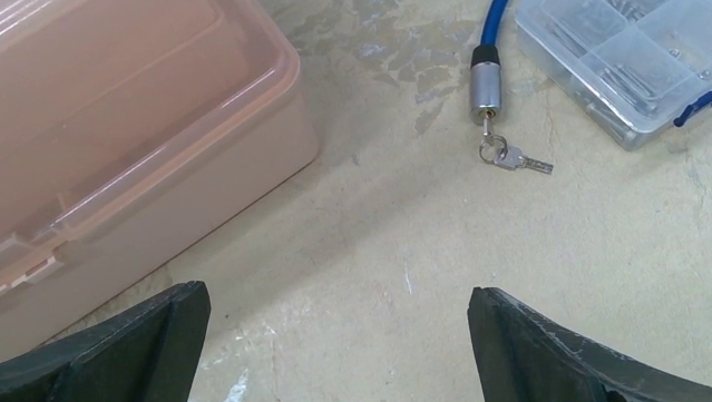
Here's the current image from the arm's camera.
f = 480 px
depth separation the surface at (665, 391) to the surface at (126, 140): 18.9 cm.
the surface at (657, 283) observed depth: 29.4 cm.
estimated depth of the surface at (214, 184): 32.0 cm.
viewer distance to the surface at (25, 51): 20.4 cm.
the surface at (311, 149) distance from lens: 36.5 cm.
camera depth of the surface at (426, 25): 41.8 cm.
distance the surface at (665, 391) to the surface at (25, 51): 24.7 cm.
